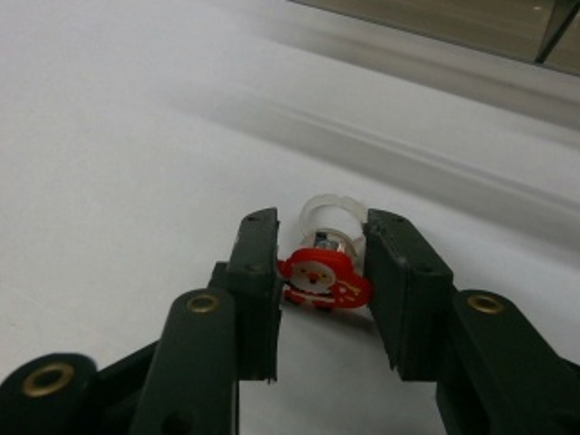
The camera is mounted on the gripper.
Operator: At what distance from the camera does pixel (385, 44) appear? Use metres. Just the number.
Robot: 0.142
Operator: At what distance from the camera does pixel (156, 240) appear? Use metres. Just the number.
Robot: 0.123
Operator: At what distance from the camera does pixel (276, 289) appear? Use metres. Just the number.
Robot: 0.076
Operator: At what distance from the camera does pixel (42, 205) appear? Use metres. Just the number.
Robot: 0.132
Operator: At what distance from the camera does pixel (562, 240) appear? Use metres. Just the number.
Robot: 0.110
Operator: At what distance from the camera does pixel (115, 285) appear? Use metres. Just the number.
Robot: 0.119
